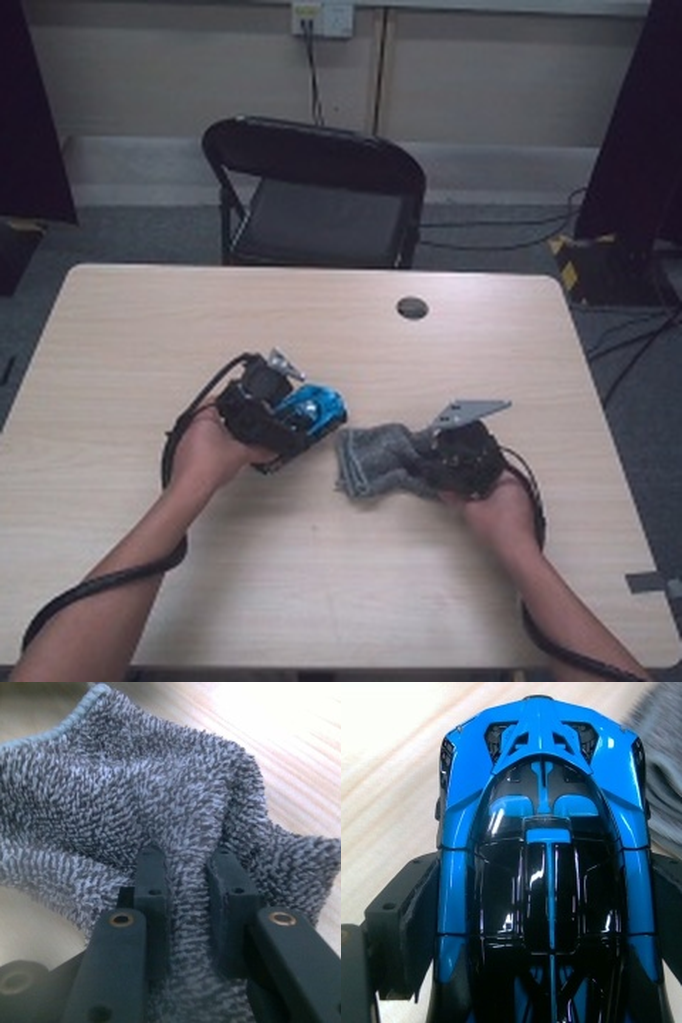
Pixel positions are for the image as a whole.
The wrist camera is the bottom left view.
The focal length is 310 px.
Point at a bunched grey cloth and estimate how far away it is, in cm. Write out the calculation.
Position in the image: (90, 816)
Endpoints: (81, 928), (219, 737)
Apparent size = sqrt((219 - 81)^2 + (928 - 737)^2) = 236 px
Physical size ≈ 8.0 cm
Distance from the camera = focal length * physical size / apparent size = 310 * 8.0 / 236 = 10.5 cm
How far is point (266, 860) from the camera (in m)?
0.095
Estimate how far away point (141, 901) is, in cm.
7.4
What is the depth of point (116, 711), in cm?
12.6
